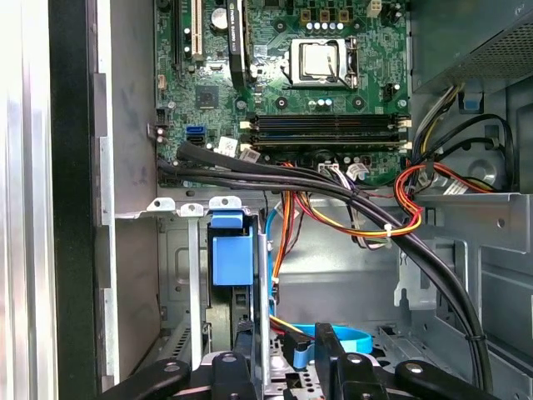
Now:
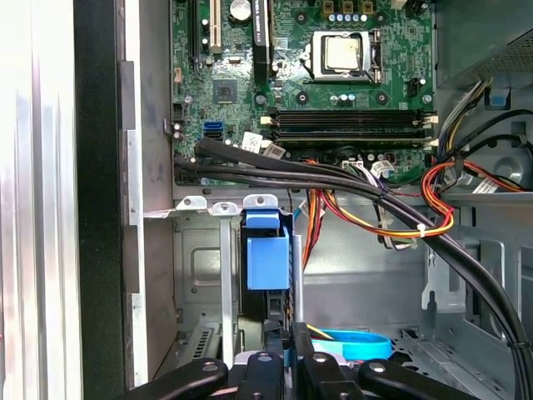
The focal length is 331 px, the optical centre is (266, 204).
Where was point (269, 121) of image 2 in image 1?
[248, 125]
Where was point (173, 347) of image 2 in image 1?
[157, 344]
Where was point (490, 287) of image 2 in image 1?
[451, 283]
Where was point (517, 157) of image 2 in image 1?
[491, 159]
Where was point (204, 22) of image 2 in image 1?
[186, 30]
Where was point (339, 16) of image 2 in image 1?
[316, 24]
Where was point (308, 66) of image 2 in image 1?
[287, 72]
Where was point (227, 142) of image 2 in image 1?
[209, 145]
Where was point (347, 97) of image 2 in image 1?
[324, 102]
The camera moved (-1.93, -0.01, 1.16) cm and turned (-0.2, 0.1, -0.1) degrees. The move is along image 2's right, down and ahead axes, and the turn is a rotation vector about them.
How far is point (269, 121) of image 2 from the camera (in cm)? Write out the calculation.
In image 1: (248, 125)
Lens distortion: small
Without the rotation = (248, 125) rotated by (0.2, -0.1, 0.1) degrees = (248, 124)
Disparity in x = 248 - 269 = -21 px
Pixels from centre = 248 - 266 = -18 px
Depth = (focal length · move right - pixels from centre · move ahead) / disparity = (331 · (-1.93) - (-18) · 1.16) / (-21) = (-638.83 - (-20.88)) / (-21) = -617.95 / (-21) = 29.4 cm
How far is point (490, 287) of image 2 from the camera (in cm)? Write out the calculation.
In image 1: (451, 283)
Lens distortion: small
Without the rotation = (451, 283) rotated by (0.2, -0.1, 0.1) degrees = (450, 282)
Disparity in x = 450 - 490 = -40 px
Pixels from centre = 450 - 266 = 184 px
Depth = (focal length · move right - pixels from centre · move ahead) / disparity = (331 · (-1.93) - 184 · 1.16) / (-40) = (-638.83 - 213.44) / (-40) = -852.27 / (-40) = 21.3 cm
